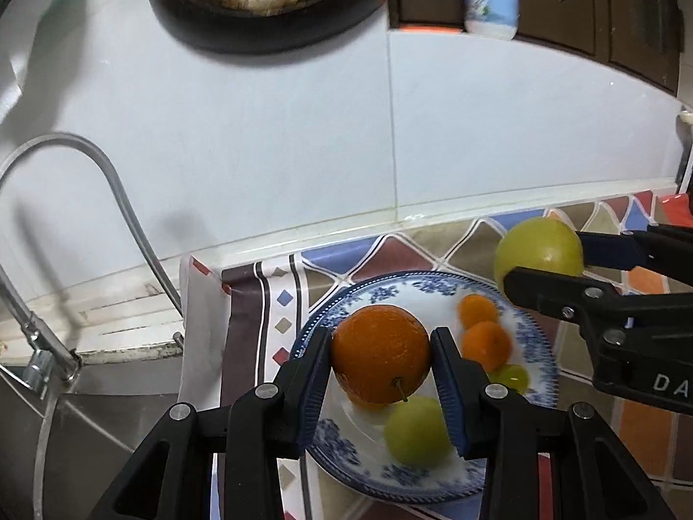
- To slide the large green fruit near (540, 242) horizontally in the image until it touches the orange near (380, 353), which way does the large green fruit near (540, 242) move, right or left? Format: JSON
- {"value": "left"}
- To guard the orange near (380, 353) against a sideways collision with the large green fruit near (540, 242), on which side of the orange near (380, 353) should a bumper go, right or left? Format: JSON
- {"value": "right"}
